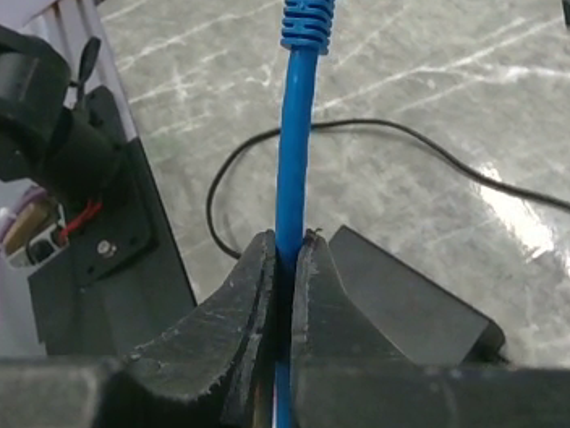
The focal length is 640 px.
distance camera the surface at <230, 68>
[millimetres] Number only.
536
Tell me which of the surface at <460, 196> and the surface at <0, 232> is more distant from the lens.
surface at <0, 232>
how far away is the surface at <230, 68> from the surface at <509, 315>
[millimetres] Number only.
311
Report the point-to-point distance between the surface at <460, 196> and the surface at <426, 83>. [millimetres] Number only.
95
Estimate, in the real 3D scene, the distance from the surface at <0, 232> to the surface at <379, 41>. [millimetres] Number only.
358
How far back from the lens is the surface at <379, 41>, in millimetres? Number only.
473
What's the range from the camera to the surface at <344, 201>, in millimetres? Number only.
424
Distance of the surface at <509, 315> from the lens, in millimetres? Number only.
342
